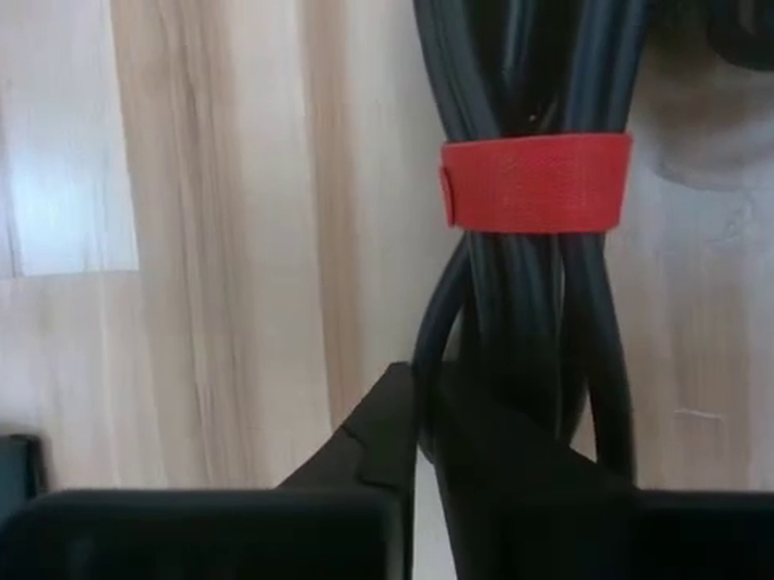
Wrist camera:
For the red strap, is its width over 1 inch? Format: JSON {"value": false}
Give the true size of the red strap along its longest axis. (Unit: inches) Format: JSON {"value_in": 1.1}
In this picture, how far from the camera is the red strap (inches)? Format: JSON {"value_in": 3.1}
